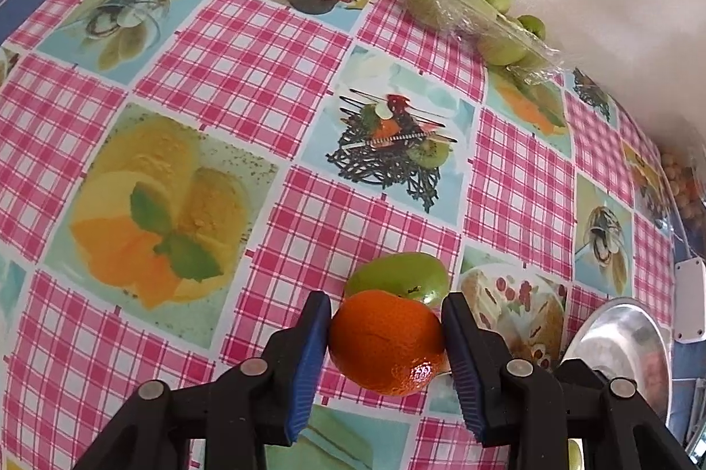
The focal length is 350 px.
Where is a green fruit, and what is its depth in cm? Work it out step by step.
Location: (419, 276)
Endpoints: (353, 272), (448, 281)
Size in pixels = √((448 - 353)² + (281 - 272)²) = 95 px
Physical size ≈ 5.4 cm
Depth = focal length · physical size / size in pixels = 350 · 5.4 / 95 = 19.9 cm
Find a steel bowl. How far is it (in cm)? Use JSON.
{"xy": [620, 341], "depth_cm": 27.5}
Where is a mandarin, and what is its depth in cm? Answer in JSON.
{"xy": [383, 338], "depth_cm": 10.3}
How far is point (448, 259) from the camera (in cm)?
23.2
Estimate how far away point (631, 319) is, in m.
0.265
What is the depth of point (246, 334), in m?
0.169
